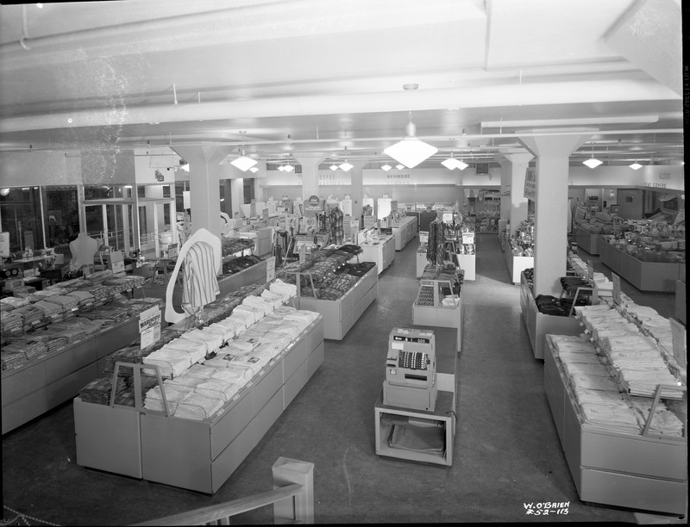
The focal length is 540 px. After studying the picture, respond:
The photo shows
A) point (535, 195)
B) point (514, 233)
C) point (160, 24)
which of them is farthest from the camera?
point (514, 233)

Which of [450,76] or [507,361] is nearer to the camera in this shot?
[450,76]

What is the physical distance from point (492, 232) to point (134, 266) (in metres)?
21.3

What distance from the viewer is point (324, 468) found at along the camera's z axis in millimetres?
5543

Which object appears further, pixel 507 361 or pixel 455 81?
pixel 507 361

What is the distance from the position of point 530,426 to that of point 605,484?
161 centimetres

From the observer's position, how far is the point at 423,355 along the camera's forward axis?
5629 millimetres

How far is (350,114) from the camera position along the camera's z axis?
8.28 meters

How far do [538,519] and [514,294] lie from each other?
988 cm

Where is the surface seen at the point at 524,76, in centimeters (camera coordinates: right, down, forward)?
(177, -185, 532)

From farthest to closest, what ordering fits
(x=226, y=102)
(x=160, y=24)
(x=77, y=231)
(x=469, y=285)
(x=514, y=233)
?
(x=514, y=233), (x=469, y=285), (x=226, y=102), (x=77, y=231), (x=160, y=24)

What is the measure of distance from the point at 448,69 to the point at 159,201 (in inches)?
507

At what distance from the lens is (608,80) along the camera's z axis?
4.91 meters

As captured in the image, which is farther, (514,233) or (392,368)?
(514,233)

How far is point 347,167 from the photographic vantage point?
20.5m

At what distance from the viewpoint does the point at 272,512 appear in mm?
4309

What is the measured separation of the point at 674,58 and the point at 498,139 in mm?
11389

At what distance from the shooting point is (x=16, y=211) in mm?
3525

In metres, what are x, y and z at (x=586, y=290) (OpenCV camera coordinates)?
(4.06, 0.46, 9.05)

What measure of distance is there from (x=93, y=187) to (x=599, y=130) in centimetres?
895

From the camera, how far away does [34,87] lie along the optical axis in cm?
427

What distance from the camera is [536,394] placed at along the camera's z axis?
293 inches

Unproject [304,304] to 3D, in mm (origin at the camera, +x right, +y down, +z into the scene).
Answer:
(-758, 758, 9992)
